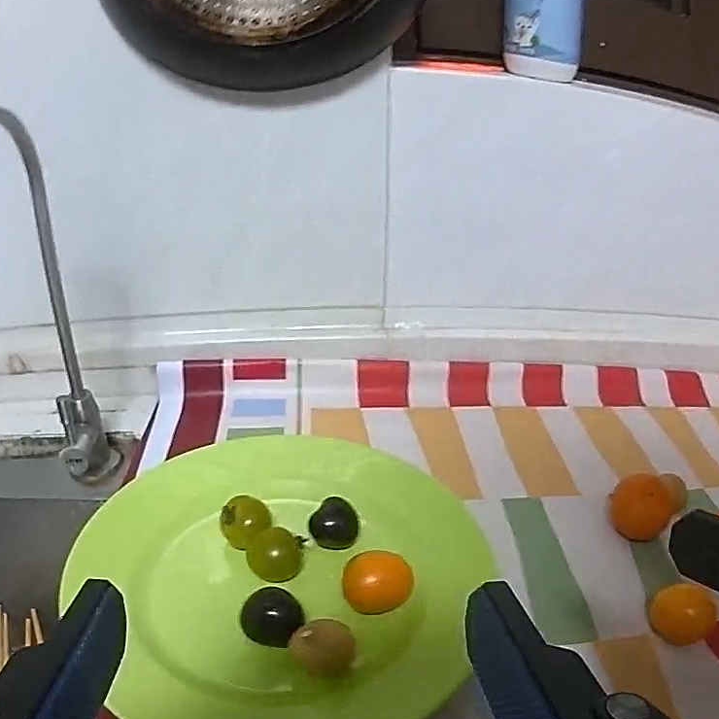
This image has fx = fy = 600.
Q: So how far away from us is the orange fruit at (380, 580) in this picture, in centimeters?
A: 27.2 cm
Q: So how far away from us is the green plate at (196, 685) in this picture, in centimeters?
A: 24.7 cm
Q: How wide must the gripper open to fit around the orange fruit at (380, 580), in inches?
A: 1.4 in
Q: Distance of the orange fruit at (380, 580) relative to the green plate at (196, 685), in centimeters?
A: 9.7 cm
